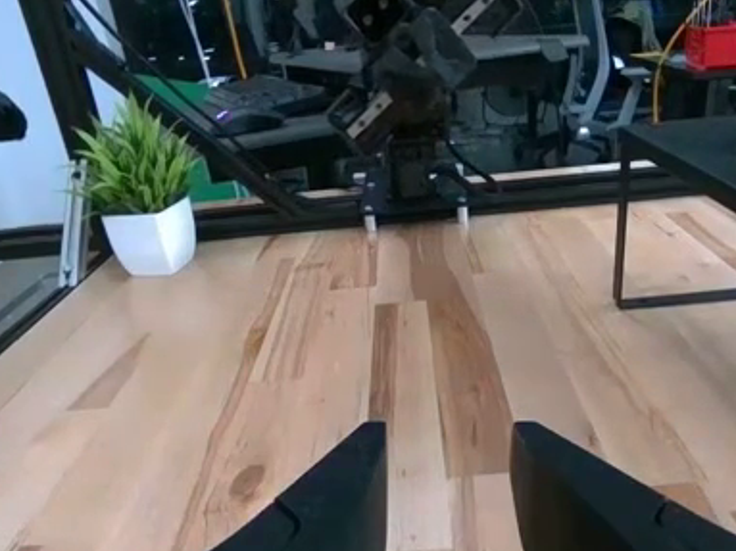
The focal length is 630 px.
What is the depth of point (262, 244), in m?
0.708
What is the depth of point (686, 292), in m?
0.505
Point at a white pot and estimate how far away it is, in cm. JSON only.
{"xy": [148, 235], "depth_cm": 61.6}
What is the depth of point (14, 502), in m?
0.351
